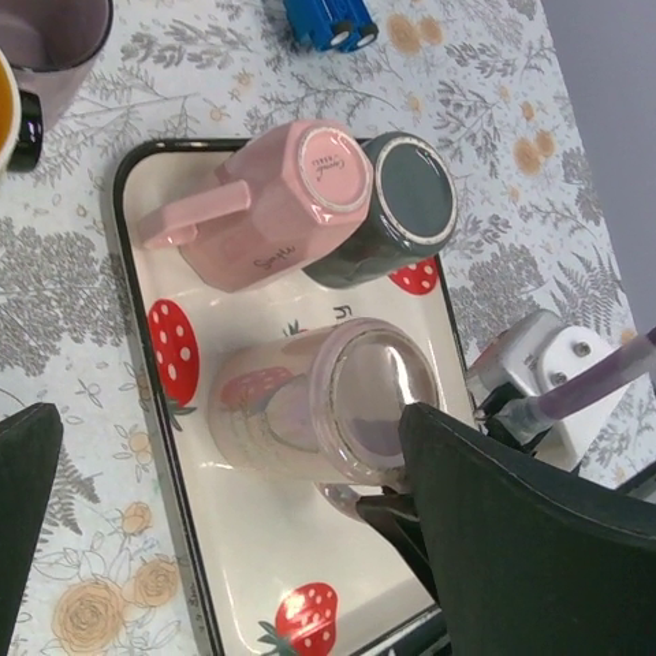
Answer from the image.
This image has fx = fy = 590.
Prompt: If a detector's box slid from the handle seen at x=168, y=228 onto the mug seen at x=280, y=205 by mistake, did it slide left or right?
[A] left
[B] right
Response: [B] right

Prompt: To slide the handle toward the mug, which way do I push it, right or left, from the camera's view?
[A] right
[B] left
Response: [A] right

